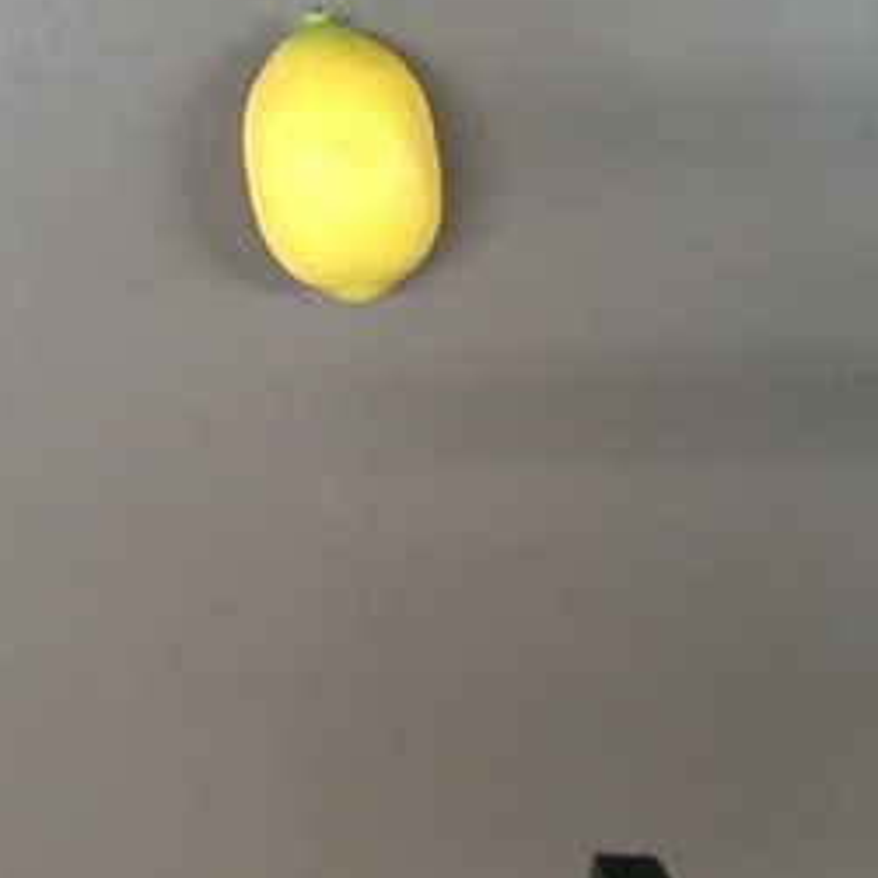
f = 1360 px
Query: wondering how long the lemon is
a. 0.120 m
b. 0.044 m
c. 0.086 m
d. 0.061 m
Result: c. 0.086 m
Query: Before the grasp: does the lemon fit within a 0.03 m grip aperture?
a. Yes
b. No
Result: b. No
Query: i need the depth for the lemon
a. 0.626 m
b. 0.412 m
Result: b. 0.412 m
